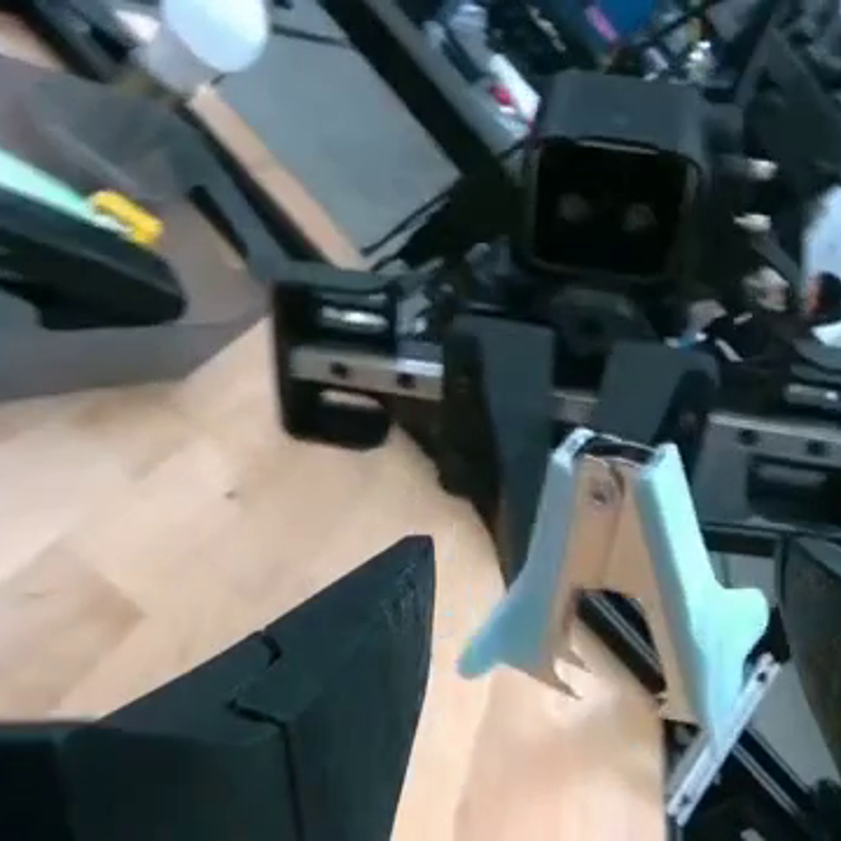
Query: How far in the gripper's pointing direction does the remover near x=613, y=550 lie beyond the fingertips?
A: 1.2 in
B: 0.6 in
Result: B
